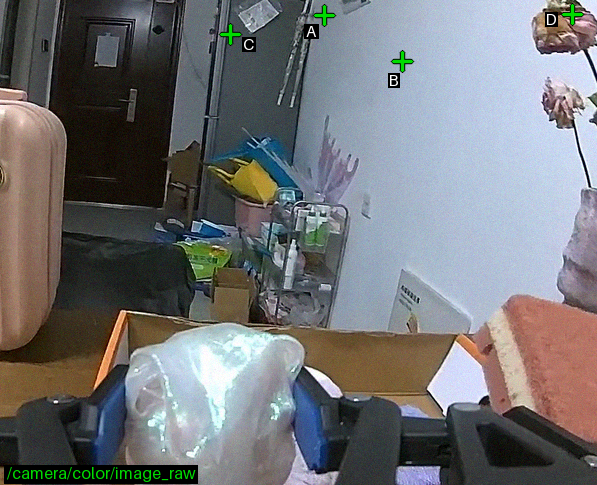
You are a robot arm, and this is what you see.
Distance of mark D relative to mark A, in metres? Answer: 2.52 m.
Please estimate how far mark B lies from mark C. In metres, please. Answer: 1.45 m.
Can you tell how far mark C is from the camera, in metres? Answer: 2.80 m.
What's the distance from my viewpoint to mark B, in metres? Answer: 1.73 m.
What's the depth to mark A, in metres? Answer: 2.64 m.
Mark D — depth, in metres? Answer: 0.36 m.
